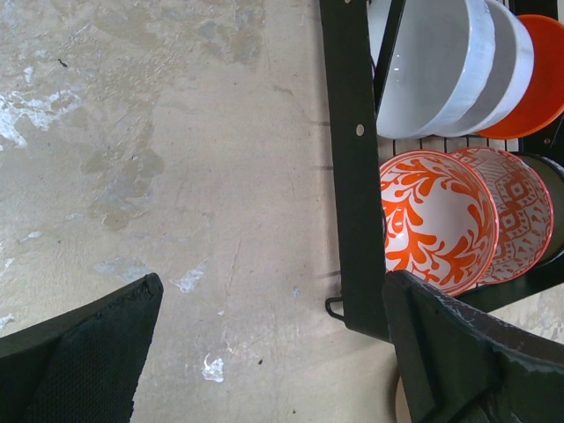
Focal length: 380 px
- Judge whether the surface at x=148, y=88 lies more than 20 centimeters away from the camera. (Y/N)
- Y.
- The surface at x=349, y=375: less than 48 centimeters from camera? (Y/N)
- Y.
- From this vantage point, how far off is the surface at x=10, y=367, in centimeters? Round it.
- 7 centimeters.
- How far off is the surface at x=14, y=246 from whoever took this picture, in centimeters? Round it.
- 22 centimeters.
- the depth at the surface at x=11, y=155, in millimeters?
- 219 millimeters.
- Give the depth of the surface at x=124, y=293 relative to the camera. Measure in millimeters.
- 121 millimeters.
